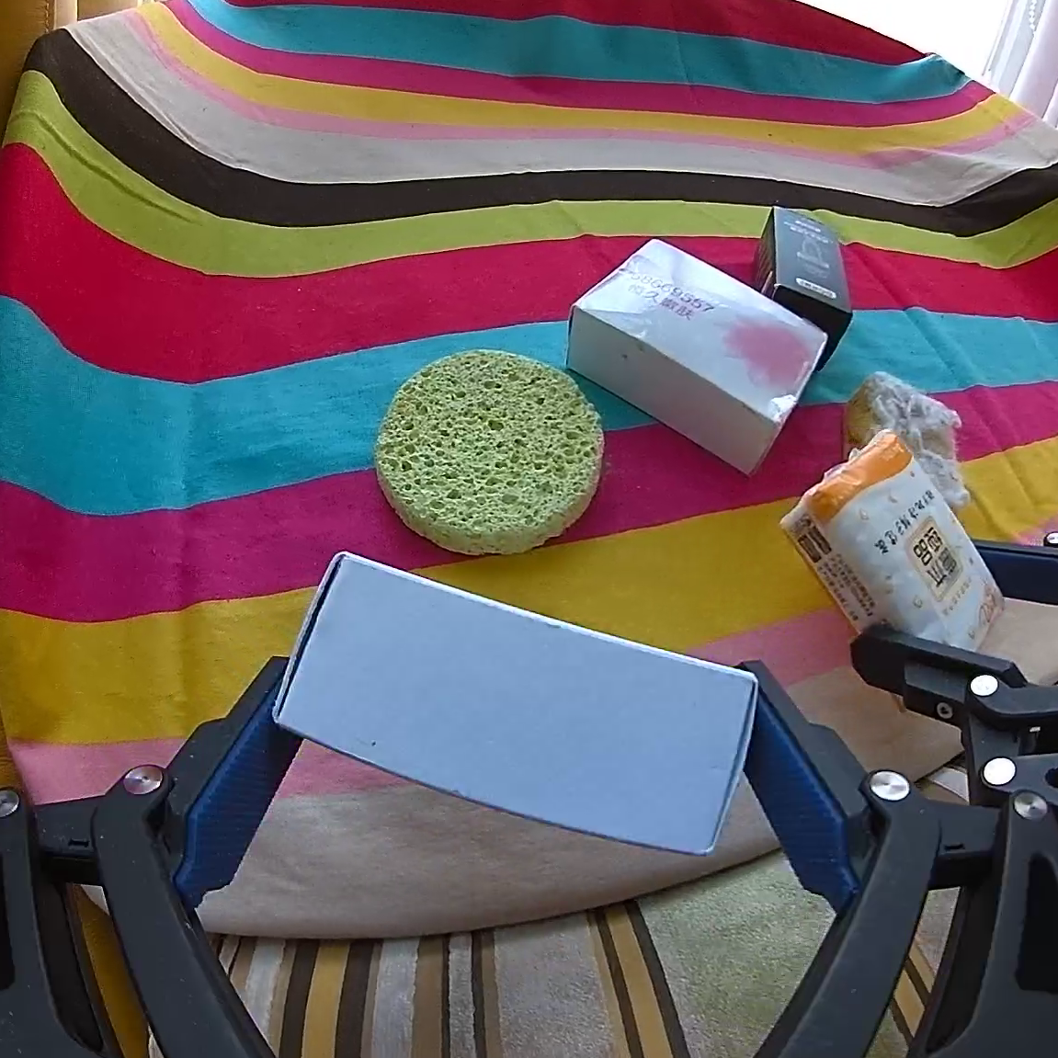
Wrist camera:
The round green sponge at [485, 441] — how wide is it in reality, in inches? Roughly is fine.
Around 3 inches.

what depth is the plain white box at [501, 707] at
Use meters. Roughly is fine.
Around 0.09 meters.

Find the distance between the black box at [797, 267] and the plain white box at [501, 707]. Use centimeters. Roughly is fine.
Around 23 centimeters.

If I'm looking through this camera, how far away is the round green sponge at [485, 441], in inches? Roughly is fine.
Around 8 inches.

